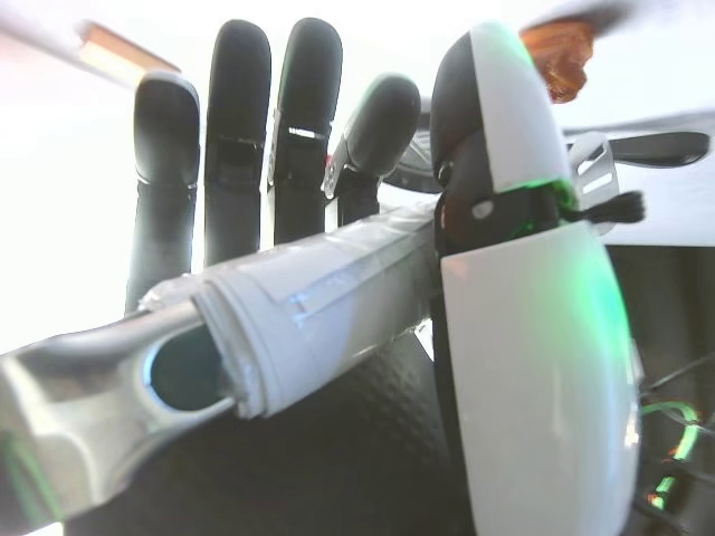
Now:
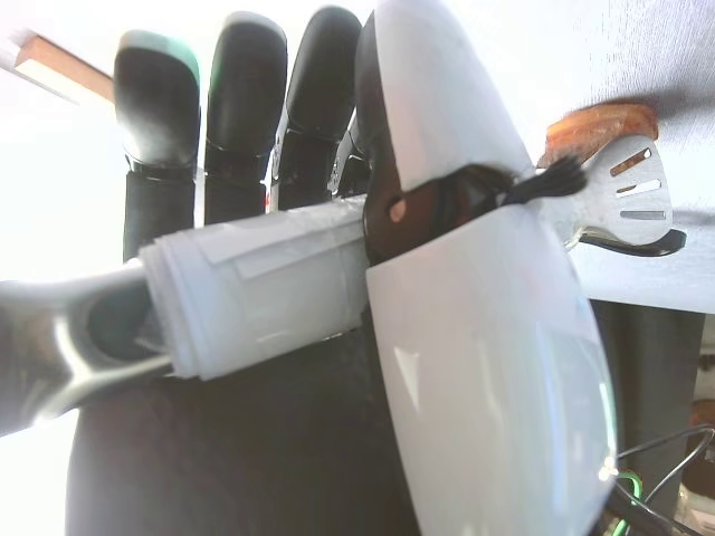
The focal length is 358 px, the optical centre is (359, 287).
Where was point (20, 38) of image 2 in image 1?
[81, 29]
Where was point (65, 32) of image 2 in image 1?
[116, 18]
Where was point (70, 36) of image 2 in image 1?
[121, 21]
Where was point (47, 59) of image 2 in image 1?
[104, 44]
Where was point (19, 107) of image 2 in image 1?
[84, 100]
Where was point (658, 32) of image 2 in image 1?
out of view
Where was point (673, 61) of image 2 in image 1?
out of view
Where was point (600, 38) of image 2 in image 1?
out of view
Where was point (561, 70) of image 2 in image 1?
out of view
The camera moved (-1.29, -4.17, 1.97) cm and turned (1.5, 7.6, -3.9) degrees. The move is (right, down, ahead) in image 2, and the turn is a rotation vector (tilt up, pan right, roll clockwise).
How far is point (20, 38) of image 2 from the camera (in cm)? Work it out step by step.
Same point in image 1: (81, 29)
Lens distortion: too large to triangulate
Depth by eye ≈ 18.8 cm
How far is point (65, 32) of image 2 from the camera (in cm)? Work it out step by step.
Same point in image 1: (116, 18)
Lens distortion: too large to triangulate
Depth by eye ≈ 17.8 cm
